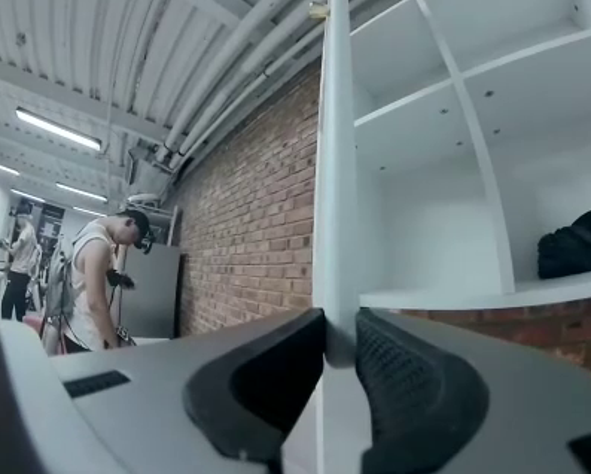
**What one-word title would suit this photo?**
Workshop

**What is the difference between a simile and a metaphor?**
A simile compares things using words such as "like" or "as", while a metaphor says one thing is another.

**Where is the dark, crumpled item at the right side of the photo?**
On a white shelf

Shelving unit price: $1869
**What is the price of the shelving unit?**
$1869

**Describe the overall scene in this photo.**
A wide-angle view from a gripper shows an indoor space with a brick wall, white shelving and a ceiling with exposed pipes and strip lights. Two dark gripper fingers are in the foreground. On the left, a person in a sleeveless top and a dark cap looks down, with another person farther back.

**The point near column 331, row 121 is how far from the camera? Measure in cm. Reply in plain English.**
Close to 12.1 cm.

